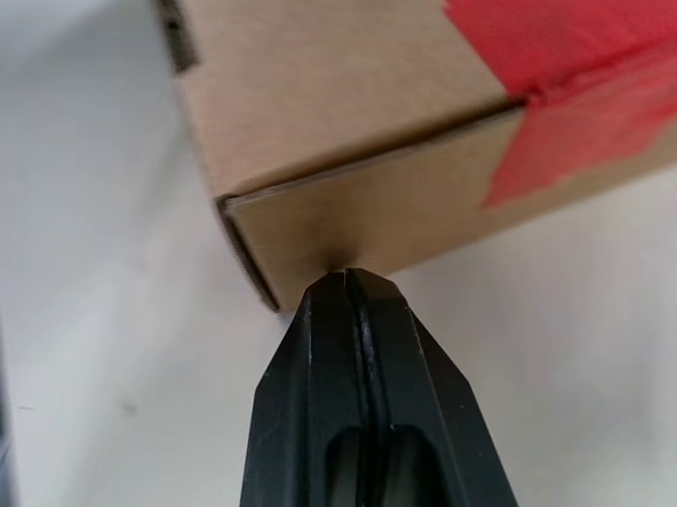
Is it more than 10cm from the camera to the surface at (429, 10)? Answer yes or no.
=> No.
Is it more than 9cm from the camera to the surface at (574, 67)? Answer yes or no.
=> No.
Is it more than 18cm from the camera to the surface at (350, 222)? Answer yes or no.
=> No.
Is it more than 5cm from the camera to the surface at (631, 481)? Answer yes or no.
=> Yes.
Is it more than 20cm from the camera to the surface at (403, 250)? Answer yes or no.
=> No.
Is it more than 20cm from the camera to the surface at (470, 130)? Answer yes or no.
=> No.
